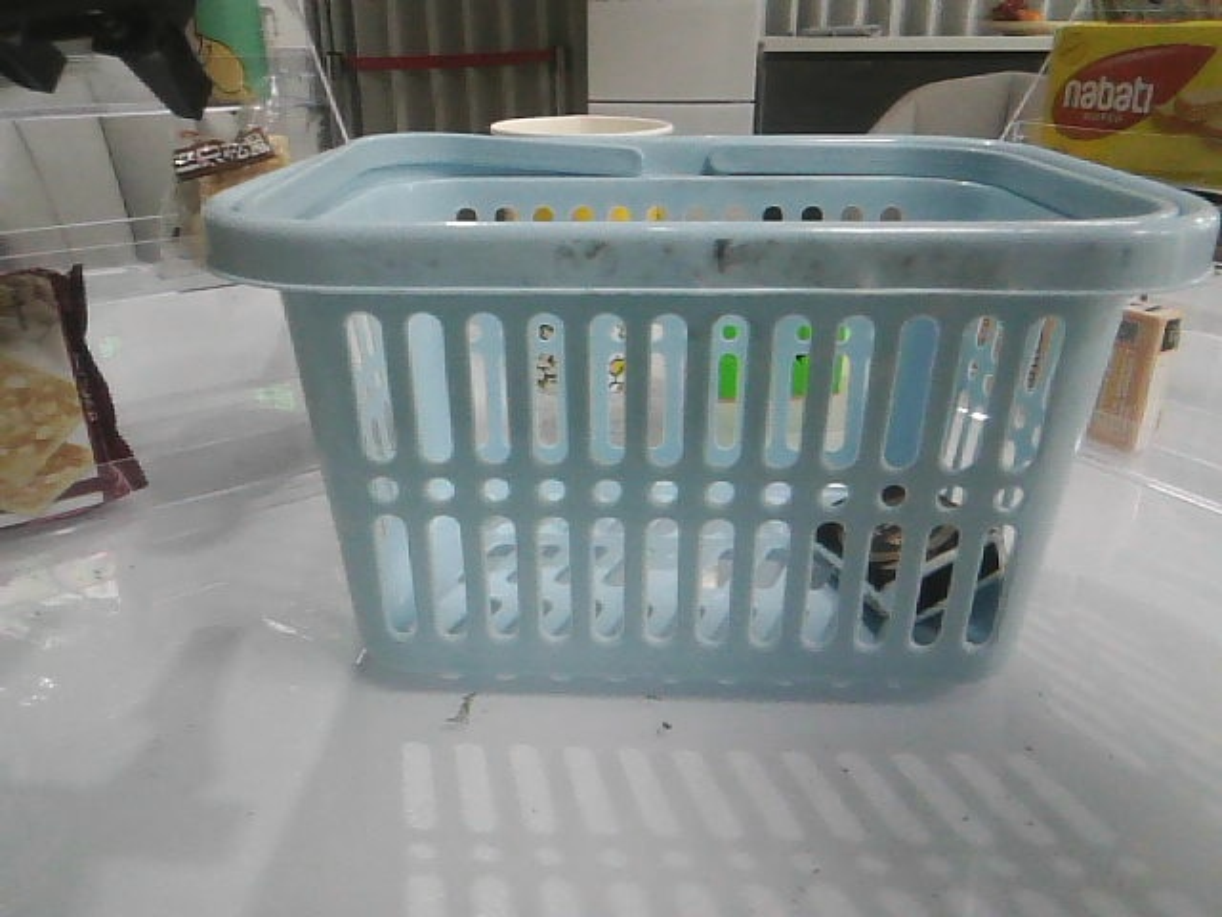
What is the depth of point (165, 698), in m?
0.36
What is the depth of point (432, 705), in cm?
35.8
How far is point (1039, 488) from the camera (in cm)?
31.5
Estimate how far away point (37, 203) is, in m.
1.44
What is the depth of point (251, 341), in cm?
77.2
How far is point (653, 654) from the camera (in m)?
0.35
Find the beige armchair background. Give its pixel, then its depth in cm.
(988, 107), 162.8 cm
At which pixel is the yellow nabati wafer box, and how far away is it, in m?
(1148, 98), 0.585 m
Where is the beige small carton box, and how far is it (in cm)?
(1154, 333), 52.3 cm
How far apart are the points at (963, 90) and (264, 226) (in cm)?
165.6
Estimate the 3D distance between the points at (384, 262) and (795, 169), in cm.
26.4
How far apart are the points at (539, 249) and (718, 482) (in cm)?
10.1
